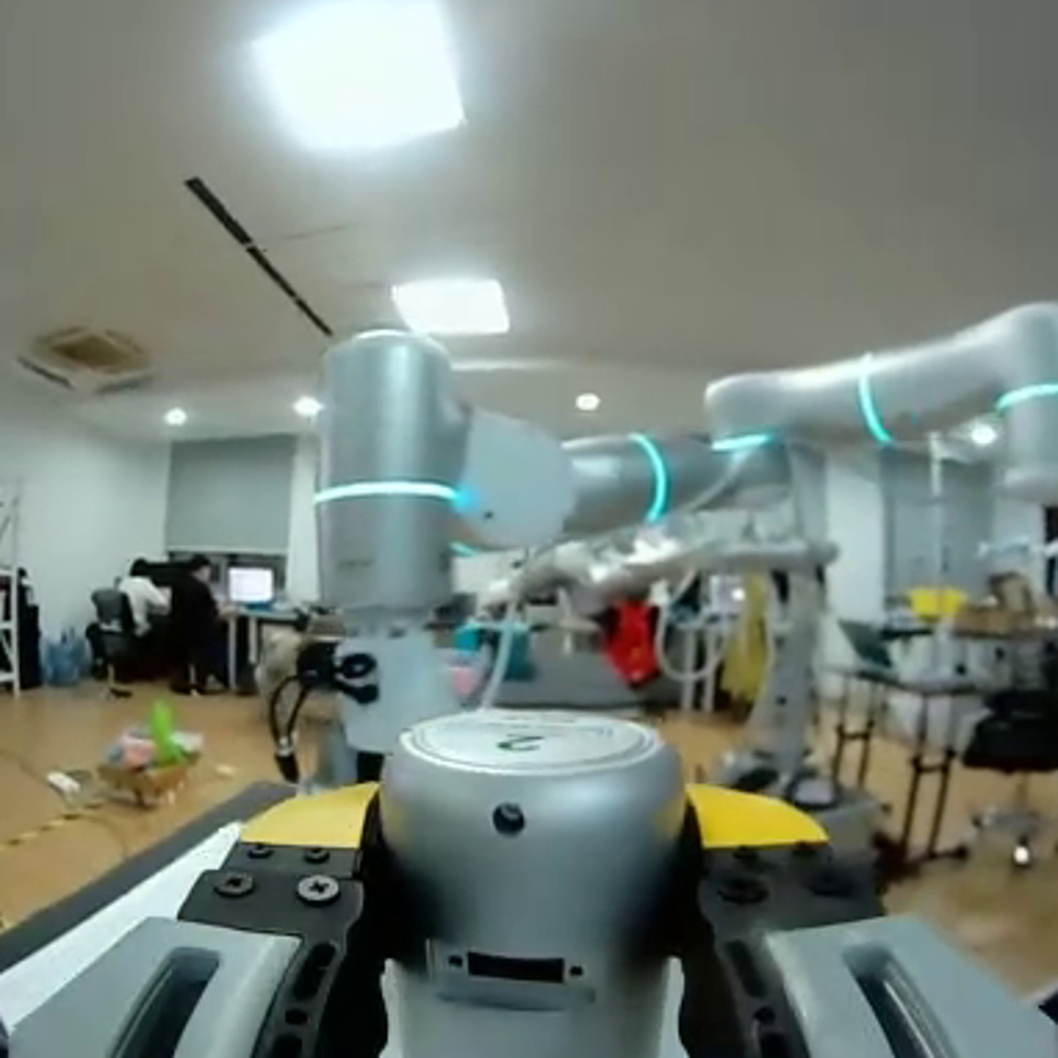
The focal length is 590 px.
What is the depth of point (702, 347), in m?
3.644
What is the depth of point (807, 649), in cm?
205.8
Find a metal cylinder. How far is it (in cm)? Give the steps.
Position in the image: (391, 419)
Opposite edges: (319, 474), (458, 474)
Size in the image = 458 − 319 = 139 px
Real size ≈ 9.5 cm
Distance = focal length × real size ÷ size in the image = 590 × 9.5 ÷ 139 = 40.3 cm
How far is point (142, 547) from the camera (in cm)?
470.0
